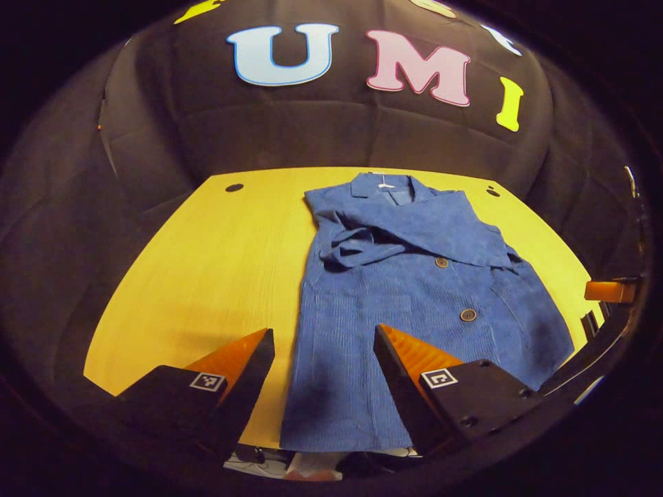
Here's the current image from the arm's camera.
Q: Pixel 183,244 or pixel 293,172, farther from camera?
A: Pixel 293,172 lies farther out.
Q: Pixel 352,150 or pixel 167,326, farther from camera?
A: Pixel 352,150 lies farther out.
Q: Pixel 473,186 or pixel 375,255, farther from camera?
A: Pixel 473,186 lies farther out.
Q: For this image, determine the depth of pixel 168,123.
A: That's 45.6 cm.
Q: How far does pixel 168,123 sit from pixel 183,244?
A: About 52.1 cm, straight-line.
